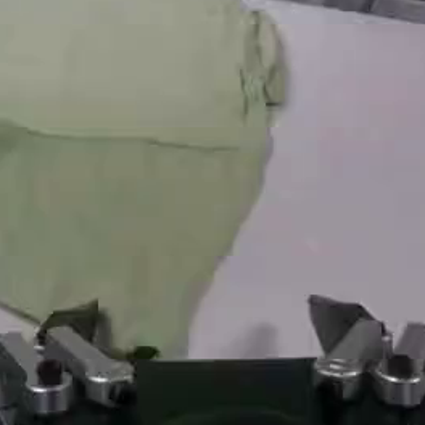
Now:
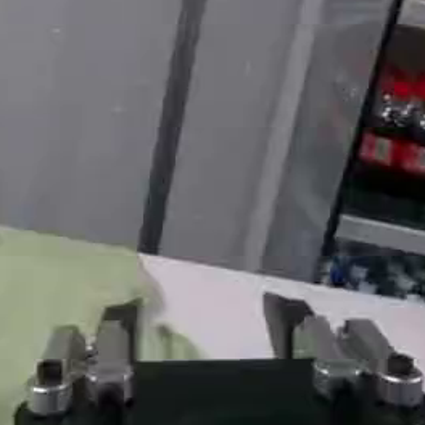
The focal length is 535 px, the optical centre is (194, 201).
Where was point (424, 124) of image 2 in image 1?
out of view
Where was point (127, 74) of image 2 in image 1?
out of view
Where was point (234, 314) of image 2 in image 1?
[294, 19]
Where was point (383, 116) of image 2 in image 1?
out of view
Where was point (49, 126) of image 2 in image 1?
out of view
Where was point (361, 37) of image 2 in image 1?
out of view
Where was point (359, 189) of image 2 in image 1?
out of view
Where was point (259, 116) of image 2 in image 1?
out of view
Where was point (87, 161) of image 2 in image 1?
out of view
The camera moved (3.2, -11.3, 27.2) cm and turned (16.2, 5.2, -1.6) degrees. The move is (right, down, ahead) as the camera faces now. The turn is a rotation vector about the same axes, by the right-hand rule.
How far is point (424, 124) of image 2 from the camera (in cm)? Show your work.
Match in image 1: out of view, so can't triangulate
Estimated depth ≈ 86.6 cm
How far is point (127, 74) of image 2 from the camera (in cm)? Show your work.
Match in image 1: out of view, so can't triangulate
Estimated depth ≈ 146.0 cm
